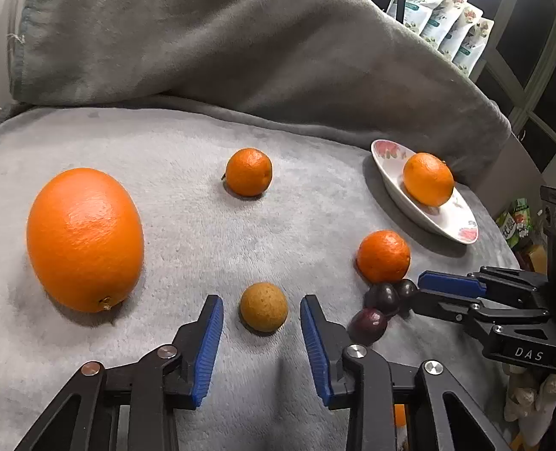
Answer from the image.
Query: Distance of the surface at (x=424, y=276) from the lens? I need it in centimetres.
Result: 18.4 centimetres.
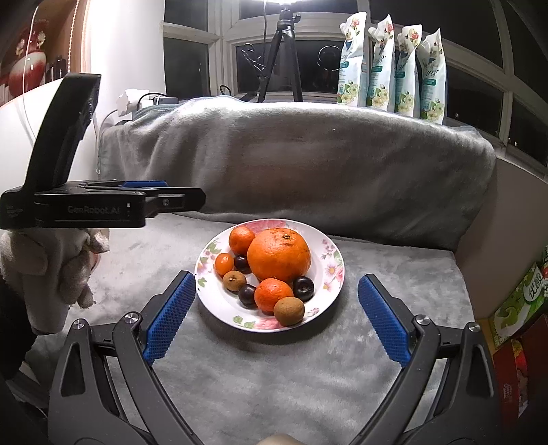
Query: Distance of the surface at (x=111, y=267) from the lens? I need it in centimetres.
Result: 26.6 centimetres.
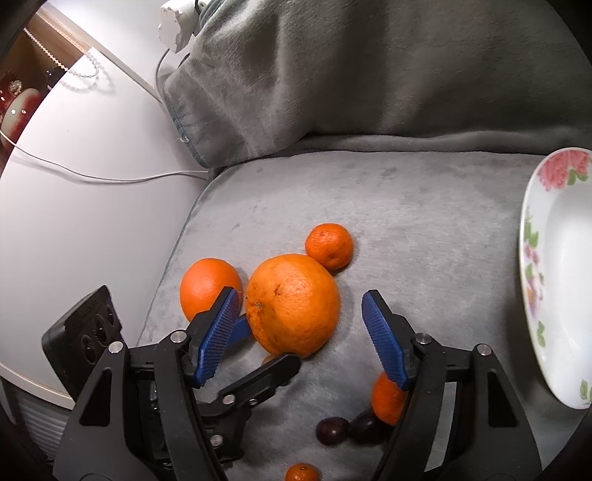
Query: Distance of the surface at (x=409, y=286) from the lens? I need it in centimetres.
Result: 14.0 centimetres.
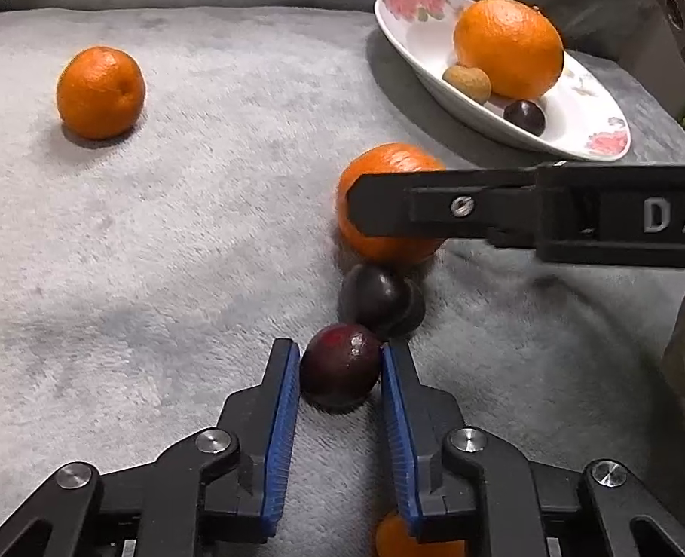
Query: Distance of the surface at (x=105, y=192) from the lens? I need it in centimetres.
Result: 14.7 centimetres.
